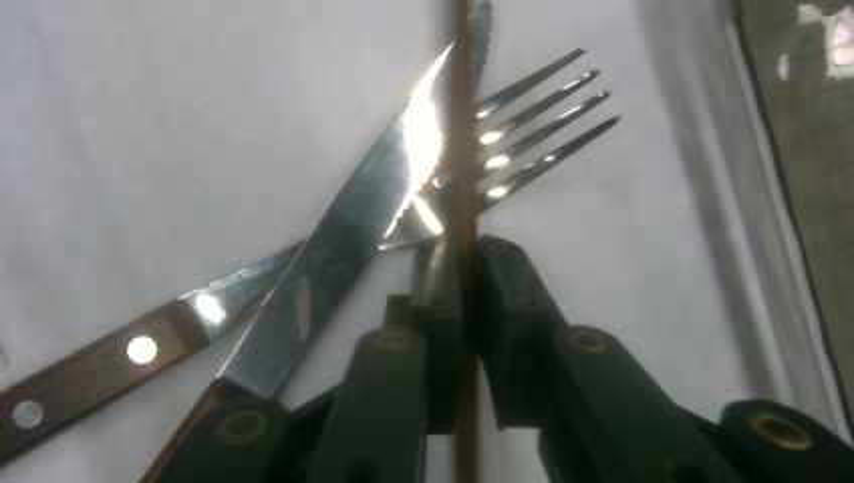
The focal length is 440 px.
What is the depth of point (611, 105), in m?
0.112
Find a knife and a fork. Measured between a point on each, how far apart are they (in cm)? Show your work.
Knife: pixel (395, 168), depth ≈ 10.3 cm
Fork: pixel (95, 375), depth ≈ 9.3 cm
Offset in the image plane ≈ 7.9 cm
Depth offset = 10.3 − 9.3 = 1.0 cm
Distance = √(offset in the image plane² + depth offset²) = √(7.9² + 1.0²) = 8.0 cm
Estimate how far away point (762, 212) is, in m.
0.116
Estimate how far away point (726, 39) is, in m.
0.114
